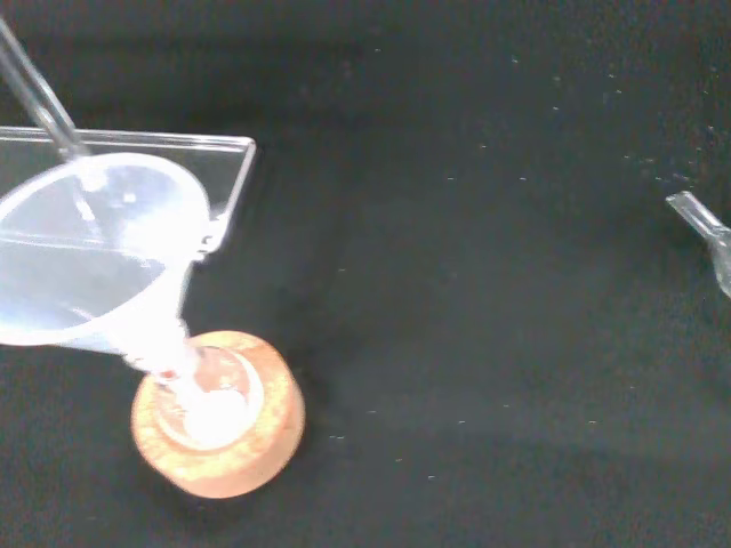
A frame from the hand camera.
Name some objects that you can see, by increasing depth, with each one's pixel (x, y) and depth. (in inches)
round wooden stand: [252, 460], 12.8 in
clear plastic tray: [223, 164], 18.8 in

